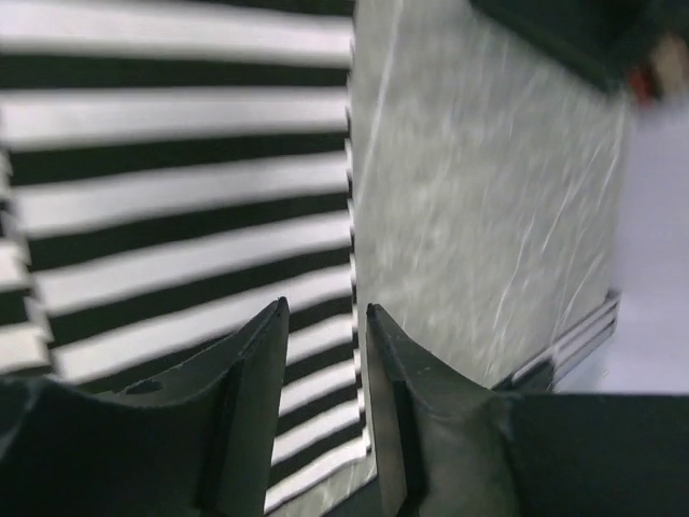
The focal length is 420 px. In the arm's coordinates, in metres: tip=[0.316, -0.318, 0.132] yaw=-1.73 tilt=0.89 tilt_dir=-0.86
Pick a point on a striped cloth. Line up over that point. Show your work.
Striped cloth: at (173, 131)
Going straight down, the gripper lands at: (207, 253)
Gap right in the picture ≈ -0.014 m
Gap up in the picture ≈ 0.065 m
Picture right, in the arm's axes = (cos(yaw), sin(yaw)) = (cos(-1.73), sin(-1.73)) = (-0.159, -0.987)
Picture up, in the arm's axes = (-sin(yaw), cos(yaw)) = (0.987, -0.159)
Move = gap right * picture right + gap up * picture up = -0.014 * (-0.159, -0.987) + 0.065 * (0.987, -0.159) = (0.066, 0.003) m
Target = tip + move = (0.316, -0.318) + (0.066, 0.003) = (0.382, -0.315) m
Distance to move = sqrt(0.066^2 + 0.003^2) = 0.066 m
Already lined up (within 0.02 m)? 0.066 >= 0.02, so no
